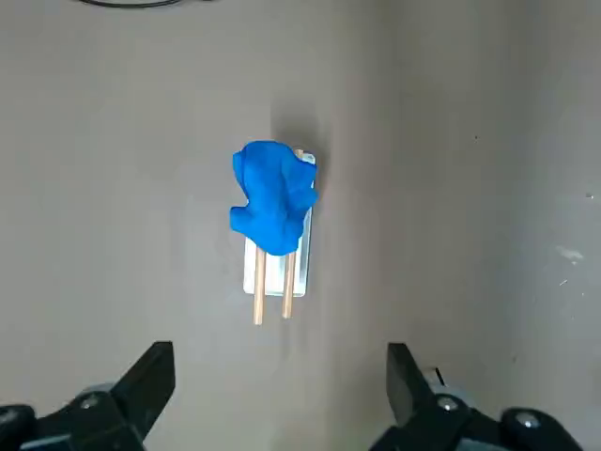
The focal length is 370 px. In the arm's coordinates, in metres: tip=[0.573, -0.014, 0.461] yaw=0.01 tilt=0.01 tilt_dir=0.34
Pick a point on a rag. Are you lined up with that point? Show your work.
Rag: at (271, 194)
Spot straight below the gripper: (296, 242)
Offset right in the picture ≈ -0.029 m
Offset up in the picture ≈ 0.059 m
Picture right, in the arm's axes = (cos(yaw), sin(yaw)) = (cos(0.01), sin(0.01)) = (1.000, 0.010)
Picture up, in the arm's axes = (-sin(yaw), cos(yaw)) = (-0.010, 1.000)
Move = offset right * picture right + offset up * picture up = -0.029 * (1.000, 0.010) + 0.059 * (-0.010, 1.000) = (-0.030, 0.059) m
Target = tip + move = (0.573, -0.014) + (-0.030, 0.059) = (0.543, 0.045) m
Distance to move = sqrt((-0.030)^2 + 0.059^2) = 0.066 m
Lined up (within 0.02 m)? 0.066 >= 0.02, so no
